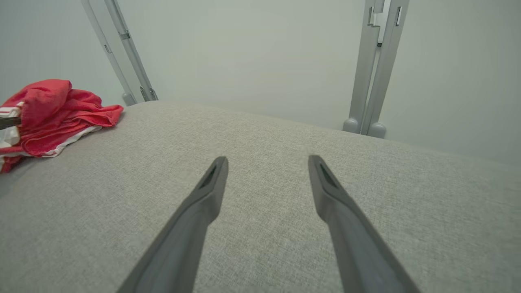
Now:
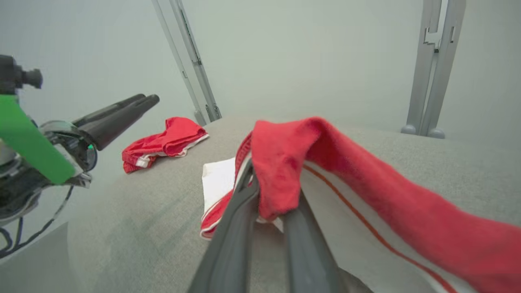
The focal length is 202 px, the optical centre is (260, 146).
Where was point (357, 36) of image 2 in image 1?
[298, 12]
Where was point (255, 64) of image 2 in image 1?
[190, 41]
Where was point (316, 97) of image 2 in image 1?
[258, 84]
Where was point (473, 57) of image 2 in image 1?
[418, 44]
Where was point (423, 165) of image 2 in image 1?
[347, 178]
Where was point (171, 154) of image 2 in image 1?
[35, 152]
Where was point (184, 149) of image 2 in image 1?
[59, 147]
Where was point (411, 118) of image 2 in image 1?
[354, 111]
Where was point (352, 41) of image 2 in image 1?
[294, 18]
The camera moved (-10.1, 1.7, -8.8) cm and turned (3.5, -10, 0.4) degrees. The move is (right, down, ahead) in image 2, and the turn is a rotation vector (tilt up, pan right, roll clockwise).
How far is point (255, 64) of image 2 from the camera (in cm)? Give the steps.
In image 1: (190, 41)
Lens distortion: small
Corrected for the turn = (190, 41) rotated by (-3.5, 10, -0.4) degrees = (228, 61)
Shift in x = 228 - 255 = -27 px
Pixels from centre = 228 - 260 = -32 px
Depth = (focal length * move right - pixels from centre * move ahead) / shift = (202 * (-10.1) - (-32) * (-8.8)) / (-27) = (-2040.2 - 281.6) / (-27) = -2321.8 / (-27) = 86.0 cm
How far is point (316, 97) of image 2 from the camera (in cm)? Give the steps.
In image 1: (258, 84)
Lens distortion: small
Corrected for the turn = (258, 84) rotated by (-3.5, 10, -0.4) degrees = (293, 96)
Shift in x = 293 - 316 = -23 px
Pixels from centre = 293 - 260 = 33 px
Depth = (focal length * move right - pixels from centre * move ahead) / shift = (202 * (-10.1) - 33 * (-8.8)) / (-23) = (-2040.2 - (-290.4)) / (-23) = -1749.8 / (-23) = 76.1 cm
